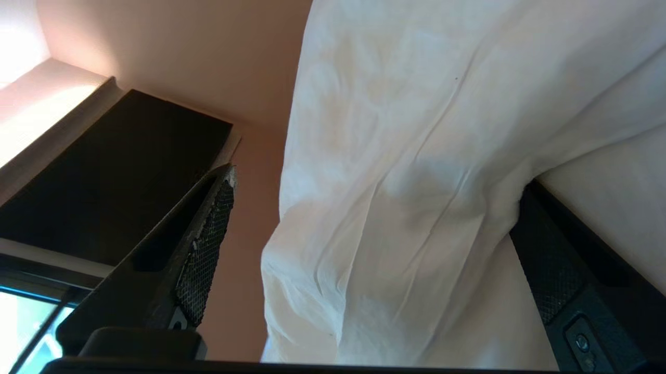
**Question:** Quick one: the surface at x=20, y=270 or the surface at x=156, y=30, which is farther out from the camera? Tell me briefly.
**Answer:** The surface at x=156, y=30, it's more distant.

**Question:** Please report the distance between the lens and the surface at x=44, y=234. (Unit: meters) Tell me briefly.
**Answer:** 1.29 m from the camera.

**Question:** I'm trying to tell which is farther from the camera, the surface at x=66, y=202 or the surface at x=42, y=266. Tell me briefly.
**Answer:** The surface at x=66, y=202.

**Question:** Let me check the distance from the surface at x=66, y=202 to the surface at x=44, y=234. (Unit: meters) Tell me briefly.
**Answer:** Looks like 0.15 m.

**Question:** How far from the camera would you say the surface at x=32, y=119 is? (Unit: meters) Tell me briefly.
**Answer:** About 1.47 m.

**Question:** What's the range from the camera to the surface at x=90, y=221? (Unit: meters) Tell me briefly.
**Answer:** Roughly 1.39 m.

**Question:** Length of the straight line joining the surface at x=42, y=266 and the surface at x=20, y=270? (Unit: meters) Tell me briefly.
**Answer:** Approximately 0.06 m.

